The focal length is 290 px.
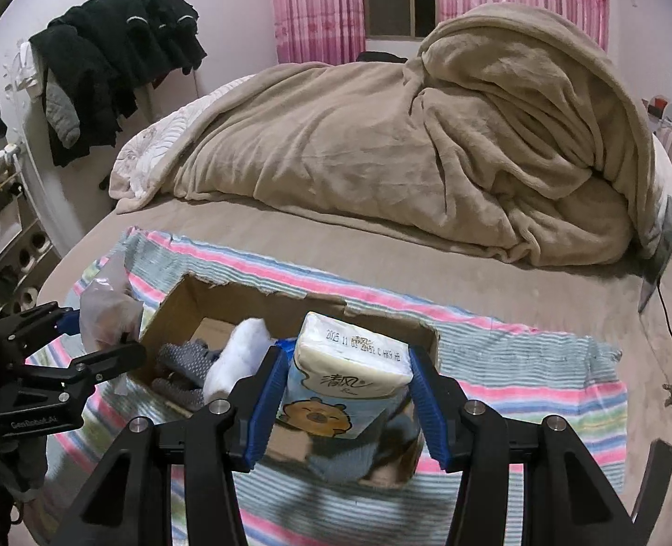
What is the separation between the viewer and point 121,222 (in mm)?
558

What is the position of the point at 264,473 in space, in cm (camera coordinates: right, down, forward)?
(-6.1, 16.5, 19.2)

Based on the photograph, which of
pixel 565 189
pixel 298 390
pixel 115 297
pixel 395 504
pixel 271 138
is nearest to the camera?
pixel 298 390

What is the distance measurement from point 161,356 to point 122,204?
0.609 metres

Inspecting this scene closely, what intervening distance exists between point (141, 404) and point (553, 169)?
0.586 metres

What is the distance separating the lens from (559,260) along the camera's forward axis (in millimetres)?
364

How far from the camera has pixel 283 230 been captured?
46.7 cm

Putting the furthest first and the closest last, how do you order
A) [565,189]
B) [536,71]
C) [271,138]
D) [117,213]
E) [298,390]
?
1. [117,213]
2. [271,138]
3. [565,189]
4. [536,71]
5. [298,390]

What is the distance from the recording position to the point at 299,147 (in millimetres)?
429

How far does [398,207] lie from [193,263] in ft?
1.003

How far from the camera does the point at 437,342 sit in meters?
0.199

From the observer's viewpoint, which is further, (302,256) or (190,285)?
(302,256)

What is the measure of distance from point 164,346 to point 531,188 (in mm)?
496

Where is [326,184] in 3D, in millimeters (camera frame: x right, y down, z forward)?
(-15, -139, 435)

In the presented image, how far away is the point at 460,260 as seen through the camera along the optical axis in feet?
1.306

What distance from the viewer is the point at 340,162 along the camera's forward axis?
41.5cm

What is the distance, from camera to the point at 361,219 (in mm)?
457

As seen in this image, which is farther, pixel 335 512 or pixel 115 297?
pixel 335 512

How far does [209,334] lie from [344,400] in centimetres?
23.7

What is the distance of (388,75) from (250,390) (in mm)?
662

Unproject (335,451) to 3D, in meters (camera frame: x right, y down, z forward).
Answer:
(-0.001, 0.099, 0.138)

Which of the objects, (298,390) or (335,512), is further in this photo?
(335,512)

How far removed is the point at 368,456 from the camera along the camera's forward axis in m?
0.132
